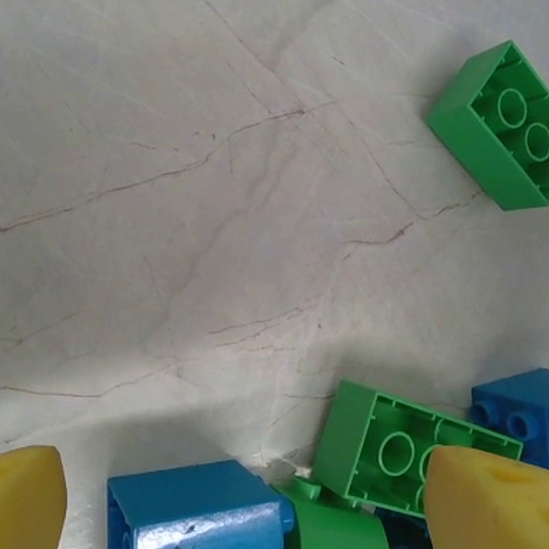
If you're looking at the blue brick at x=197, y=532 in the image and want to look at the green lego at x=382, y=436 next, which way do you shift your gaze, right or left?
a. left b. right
b

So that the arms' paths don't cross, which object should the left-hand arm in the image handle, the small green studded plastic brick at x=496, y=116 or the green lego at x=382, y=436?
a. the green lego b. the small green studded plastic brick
a

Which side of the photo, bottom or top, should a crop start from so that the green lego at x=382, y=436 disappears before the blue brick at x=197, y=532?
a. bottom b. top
b

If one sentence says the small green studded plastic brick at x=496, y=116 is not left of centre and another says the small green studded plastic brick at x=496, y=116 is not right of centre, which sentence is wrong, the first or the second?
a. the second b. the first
a

